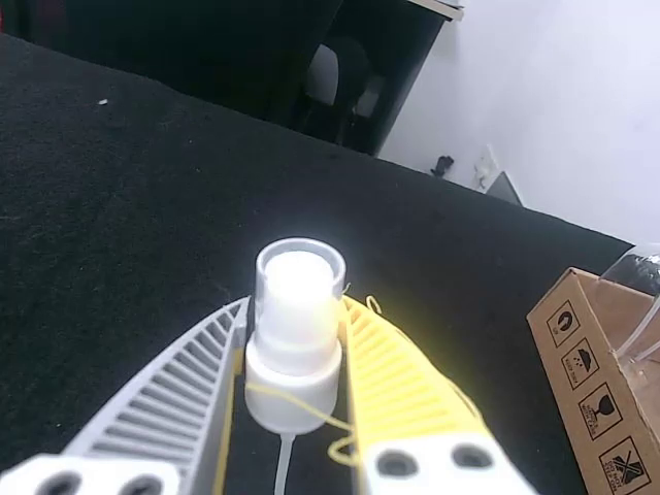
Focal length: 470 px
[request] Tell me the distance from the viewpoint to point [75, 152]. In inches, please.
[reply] 12.2 in.
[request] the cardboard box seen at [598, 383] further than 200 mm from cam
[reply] Yes.
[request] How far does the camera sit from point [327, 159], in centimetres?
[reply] 40.6 cm.
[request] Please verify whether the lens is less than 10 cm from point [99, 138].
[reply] No.
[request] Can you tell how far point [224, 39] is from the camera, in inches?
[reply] 24.2 in.
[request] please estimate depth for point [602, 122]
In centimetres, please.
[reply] 102.8 cm.
